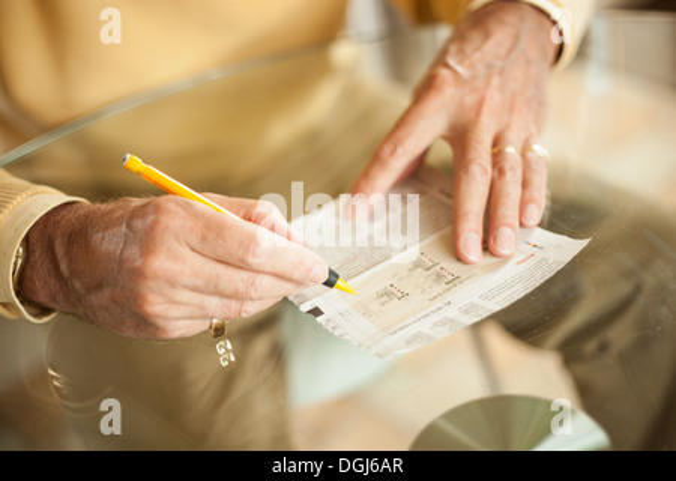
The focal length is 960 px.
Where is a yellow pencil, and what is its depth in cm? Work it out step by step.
Location: (194, 196)
Endpoints: (125, 157), (353, 292)
Apparent size = √((353 - 125)² + (292 - 157)²) = 265 px
True size ≈ 13.4 cm
Depth = focal length × true size / apparent size = 960 × 13.4 / 265 = 48.5 cm
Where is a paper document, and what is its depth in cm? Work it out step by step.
Location: (416, 269)
Endpoints: (290, 299), (585, 245)
Apparent size = √((585 - 290)² + (299 - 245)²) = 300 px
True size ≈ 15.8 cm
Depth = focal length × true size / apparent size = 960 × 15.8 / 300 = 50.6 cm
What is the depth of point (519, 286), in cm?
48.8
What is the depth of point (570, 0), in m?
0.637
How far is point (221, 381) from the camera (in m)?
0.472
